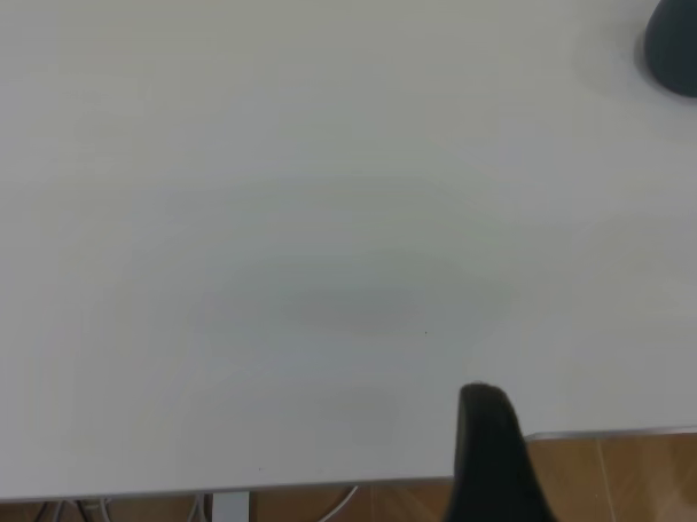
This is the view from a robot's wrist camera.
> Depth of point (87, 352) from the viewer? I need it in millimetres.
453mm
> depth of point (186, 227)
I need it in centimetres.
49.2cm
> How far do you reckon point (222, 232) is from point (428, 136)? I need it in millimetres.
169mm
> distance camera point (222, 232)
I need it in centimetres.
49.1cm
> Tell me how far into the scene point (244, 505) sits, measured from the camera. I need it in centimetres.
113.7cm
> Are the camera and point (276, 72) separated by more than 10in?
Yes
